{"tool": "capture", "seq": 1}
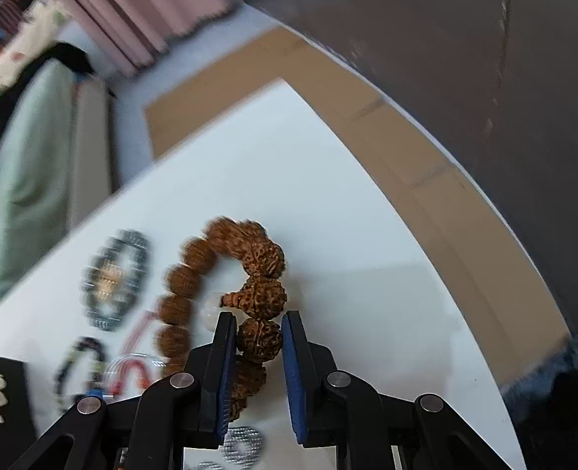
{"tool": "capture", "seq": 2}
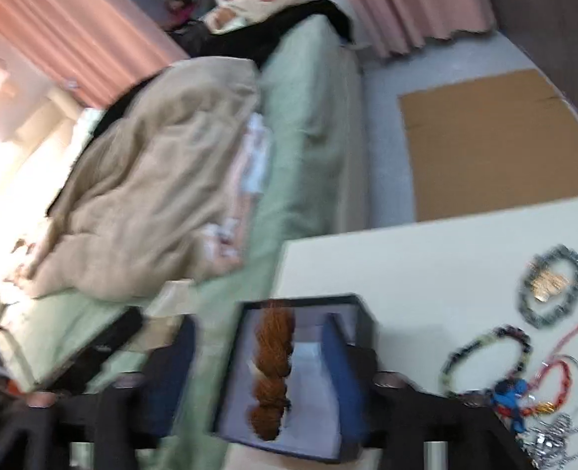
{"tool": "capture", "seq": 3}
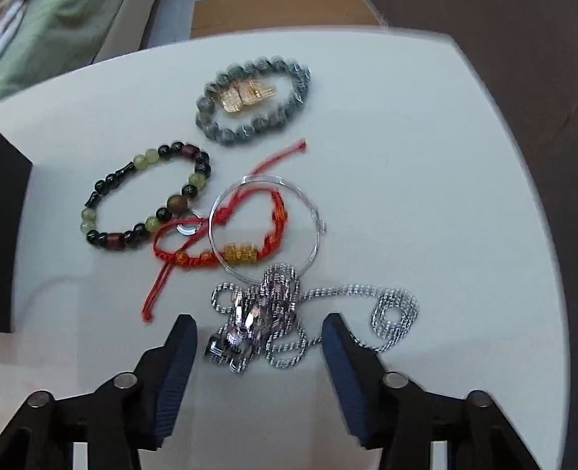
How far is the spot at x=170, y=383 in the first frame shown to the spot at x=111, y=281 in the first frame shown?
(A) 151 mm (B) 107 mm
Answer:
(A)
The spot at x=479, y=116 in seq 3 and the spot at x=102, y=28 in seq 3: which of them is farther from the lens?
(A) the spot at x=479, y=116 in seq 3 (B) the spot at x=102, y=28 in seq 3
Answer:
(B)
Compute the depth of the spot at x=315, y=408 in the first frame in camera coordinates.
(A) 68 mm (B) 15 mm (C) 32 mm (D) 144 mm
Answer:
(A)
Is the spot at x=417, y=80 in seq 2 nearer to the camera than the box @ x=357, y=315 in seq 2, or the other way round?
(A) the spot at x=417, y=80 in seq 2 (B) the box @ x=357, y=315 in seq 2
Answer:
(B)
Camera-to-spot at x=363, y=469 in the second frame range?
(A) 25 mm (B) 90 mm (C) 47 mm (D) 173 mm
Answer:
(D)
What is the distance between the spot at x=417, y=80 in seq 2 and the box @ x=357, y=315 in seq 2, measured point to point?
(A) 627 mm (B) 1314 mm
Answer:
(B)
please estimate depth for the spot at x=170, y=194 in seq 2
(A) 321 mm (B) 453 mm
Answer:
(B)
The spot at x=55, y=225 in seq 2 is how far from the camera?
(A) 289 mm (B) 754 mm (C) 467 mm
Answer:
(B)
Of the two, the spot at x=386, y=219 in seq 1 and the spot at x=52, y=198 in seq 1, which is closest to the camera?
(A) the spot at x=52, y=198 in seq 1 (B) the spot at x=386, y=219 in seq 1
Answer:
(B)
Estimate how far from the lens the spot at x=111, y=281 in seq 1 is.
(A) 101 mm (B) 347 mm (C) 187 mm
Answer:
(C)
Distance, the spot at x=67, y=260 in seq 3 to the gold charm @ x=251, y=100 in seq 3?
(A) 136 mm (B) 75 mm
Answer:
(A)
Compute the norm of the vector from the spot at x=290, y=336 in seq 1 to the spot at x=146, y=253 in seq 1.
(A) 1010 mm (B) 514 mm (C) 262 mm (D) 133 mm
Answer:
(D)
